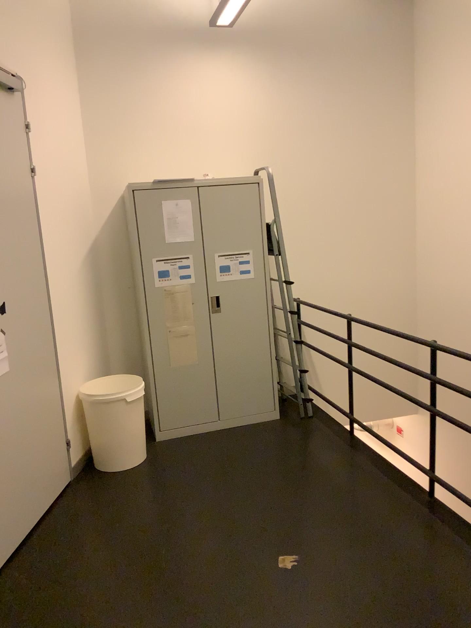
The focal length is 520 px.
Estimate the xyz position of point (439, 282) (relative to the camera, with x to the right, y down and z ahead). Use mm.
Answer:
(1798, -219, 4578)

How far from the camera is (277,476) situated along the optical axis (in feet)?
10.7

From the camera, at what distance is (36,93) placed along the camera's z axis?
125 inches

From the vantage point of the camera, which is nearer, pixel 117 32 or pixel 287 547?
pixel 287 547

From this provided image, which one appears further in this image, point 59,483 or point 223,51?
point 223,51

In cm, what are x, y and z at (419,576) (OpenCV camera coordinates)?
(80, 117, 227)

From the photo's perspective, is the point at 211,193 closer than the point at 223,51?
Yes

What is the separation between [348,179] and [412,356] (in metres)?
2.14

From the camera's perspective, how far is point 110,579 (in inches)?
94.6

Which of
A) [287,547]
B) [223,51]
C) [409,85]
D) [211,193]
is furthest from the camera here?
[409,85]

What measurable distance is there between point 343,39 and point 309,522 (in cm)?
385

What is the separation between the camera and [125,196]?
3.89 meters

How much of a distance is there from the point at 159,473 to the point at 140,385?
61 cm

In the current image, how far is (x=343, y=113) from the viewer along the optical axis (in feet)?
14.9

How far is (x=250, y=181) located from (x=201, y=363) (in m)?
1.41

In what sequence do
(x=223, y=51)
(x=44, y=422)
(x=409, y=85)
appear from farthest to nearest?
(x=409, y=85) > (x=223, y=51) > (x=44, y=422)

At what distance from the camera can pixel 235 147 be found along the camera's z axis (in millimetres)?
4324

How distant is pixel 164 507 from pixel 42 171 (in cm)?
214

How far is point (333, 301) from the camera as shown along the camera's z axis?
4.79m

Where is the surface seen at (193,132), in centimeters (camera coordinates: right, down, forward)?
(-33, -142, 422)

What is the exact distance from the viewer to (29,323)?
290cm

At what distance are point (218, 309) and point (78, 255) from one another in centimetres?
109

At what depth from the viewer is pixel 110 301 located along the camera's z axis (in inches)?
164
